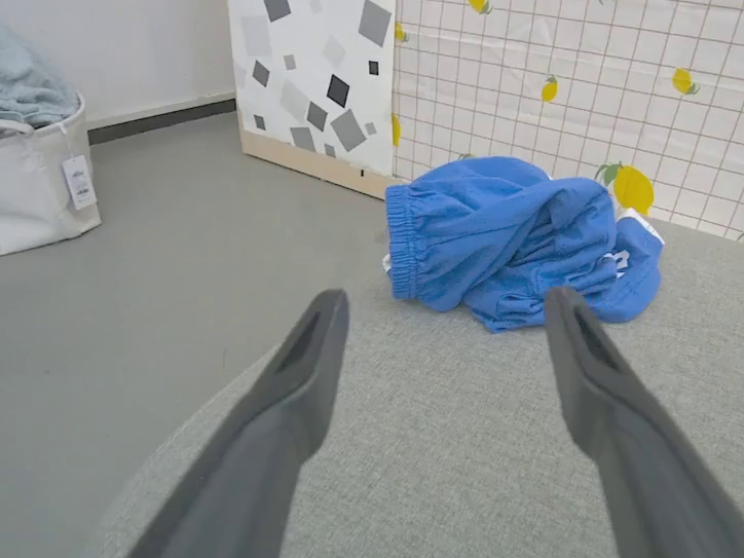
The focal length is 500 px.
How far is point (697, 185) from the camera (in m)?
0.916
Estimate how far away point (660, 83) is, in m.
0.875
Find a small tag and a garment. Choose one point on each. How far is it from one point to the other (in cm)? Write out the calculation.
Small tag: pixel (73, 166), depth ≈ 105.4 cm
Garment: pixel (507, 233), depth ≈ 30.7 cm
Gap in the image plane ≈ 82.7 cm
Depth gap = 105.4 − 30.7 = 74.7 cm
Straight-line distance = √(gap in the image plane² + depth gap²) = √(82.7² + 74.7²) = 111.4 cm
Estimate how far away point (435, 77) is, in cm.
109.6
